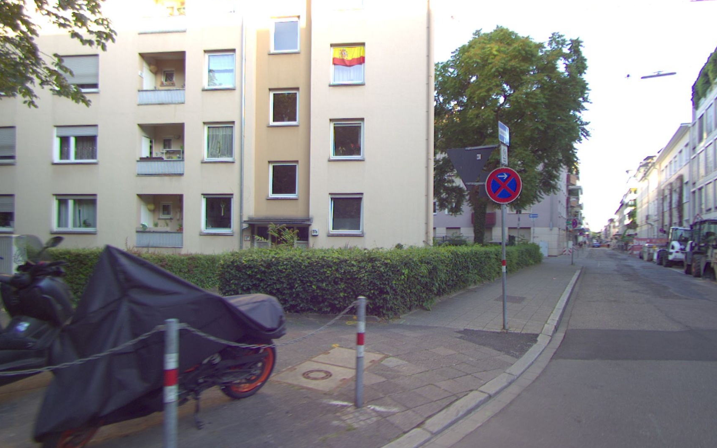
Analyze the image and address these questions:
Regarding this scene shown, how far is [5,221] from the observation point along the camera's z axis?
19.5 metres

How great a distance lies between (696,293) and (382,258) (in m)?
10.3

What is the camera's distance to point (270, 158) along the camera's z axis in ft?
54.5

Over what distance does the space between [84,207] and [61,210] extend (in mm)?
1011

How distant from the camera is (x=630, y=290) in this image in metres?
12.5

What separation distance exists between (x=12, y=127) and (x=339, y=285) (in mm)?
18405

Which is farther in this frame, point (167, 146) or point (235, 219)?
point (167, 146)

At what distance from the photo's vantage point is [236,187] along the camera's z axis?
1640cm

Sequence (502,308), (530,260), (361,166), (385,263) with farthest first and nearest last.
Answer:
(530,260), (361,166), (502,308), (385,263)

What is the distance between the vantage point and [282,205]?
16435mm

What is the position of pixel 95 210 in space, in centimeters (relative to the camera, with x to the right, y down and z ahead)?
(-1081, -52, 1706)

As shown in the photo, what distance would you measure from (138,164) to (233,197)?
4.27m

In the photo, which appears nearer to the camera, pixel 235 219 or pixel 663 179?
pixel 235 219

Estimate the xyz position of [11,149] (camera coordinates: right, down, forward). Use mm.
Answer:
(-14758, -3023, 17666)

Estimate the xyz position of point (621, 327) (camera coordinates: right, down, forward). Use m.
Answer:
(4.69, 1.78, 7.36)

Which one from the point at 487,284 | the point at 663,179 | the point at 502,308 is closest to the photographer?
the point at 502,308

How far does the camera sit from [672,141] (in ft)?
164

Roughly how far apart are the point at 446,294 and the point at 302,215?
7.48 metres

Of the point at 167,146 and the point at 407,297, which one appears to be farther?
the point at 167,146

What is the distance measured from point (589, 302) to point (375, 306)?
6.20m

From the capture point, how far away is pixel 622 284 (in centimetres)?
1427

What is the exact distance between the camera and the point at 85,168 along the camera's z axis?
17.2 meters

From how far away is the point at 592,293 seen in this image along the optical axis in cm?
1225
